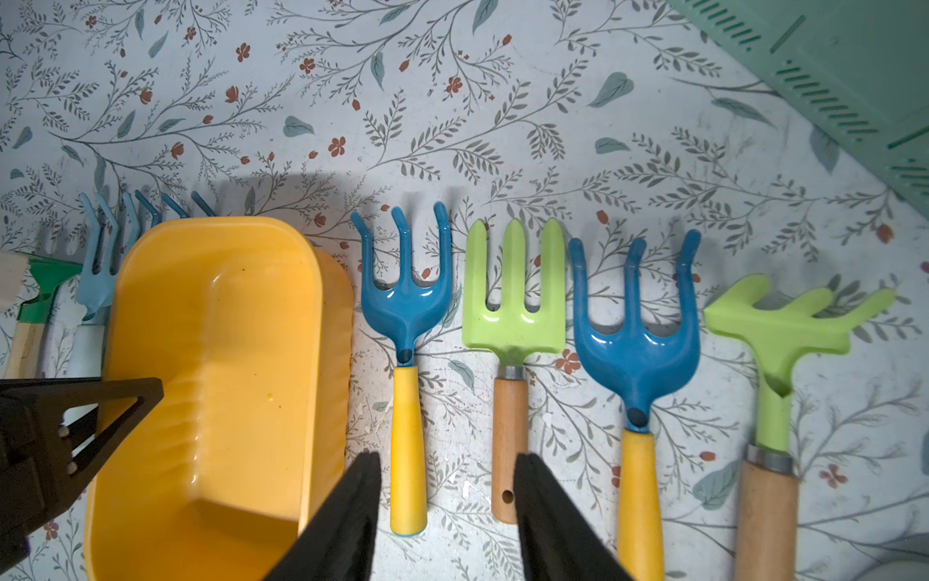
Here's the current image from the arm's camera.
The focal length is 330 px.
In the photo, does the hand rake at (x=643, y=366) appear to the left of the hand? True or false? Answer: false
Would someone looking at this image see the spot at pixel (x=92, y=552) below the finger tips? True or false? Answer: true
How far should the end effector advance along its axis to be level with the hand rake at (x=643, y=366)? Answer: about 10cm
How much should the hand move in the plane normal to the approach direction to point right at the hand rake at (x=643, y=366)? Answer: right by 12cm and down by 5cm
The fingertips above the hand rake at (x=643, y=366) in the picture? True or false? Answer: false
